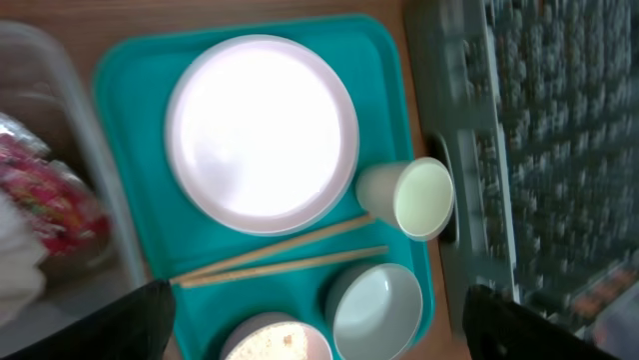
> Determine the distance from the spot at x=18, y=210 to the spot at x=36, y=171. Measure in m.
Just about 0.031 meters.
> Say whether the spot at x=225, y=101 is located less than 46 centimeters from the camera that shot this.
yes
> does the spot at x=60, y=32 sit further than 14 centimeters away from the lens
yes
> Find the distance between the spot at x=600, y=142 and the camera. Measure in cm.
Somewhere near 56.5 centimeters.
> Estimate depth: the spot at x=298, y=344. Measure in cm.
It's about 35.3 centimeters away.
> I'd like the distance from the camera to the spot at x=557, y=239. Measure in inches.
That's 21.0 inches.
